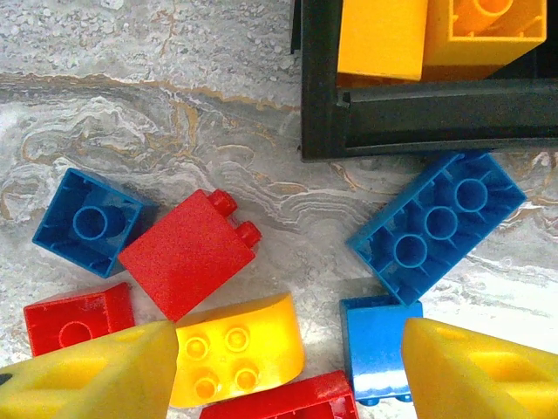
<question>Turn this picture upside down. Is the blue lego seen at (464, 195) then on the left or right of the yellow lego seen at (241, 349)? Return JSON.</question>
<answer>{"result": "left"}</answer>
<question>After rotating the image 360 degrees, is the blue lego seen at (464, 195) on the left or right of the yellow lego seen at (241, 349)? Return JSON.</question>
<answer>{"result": "right"}</answer>
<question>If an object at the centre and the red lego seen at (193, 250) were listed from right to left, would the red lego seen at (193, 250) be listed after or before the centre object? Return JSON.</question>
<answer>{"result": "after"}</answer>
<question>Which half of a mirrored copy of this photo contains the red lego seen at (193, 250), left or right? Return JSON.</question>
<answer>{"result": "right"}</answer>
